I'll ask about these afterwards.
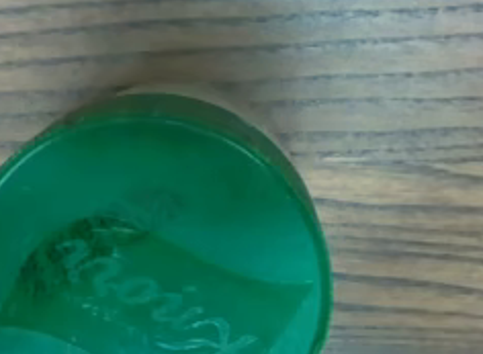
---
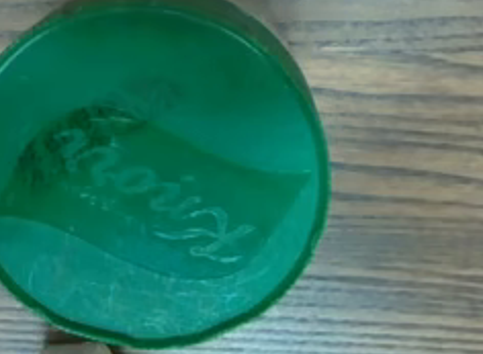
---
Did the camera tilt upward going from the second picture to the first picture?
yes

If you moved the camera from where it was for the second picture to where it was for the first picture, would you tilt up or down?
up

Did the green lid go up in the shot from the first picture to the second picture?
yes

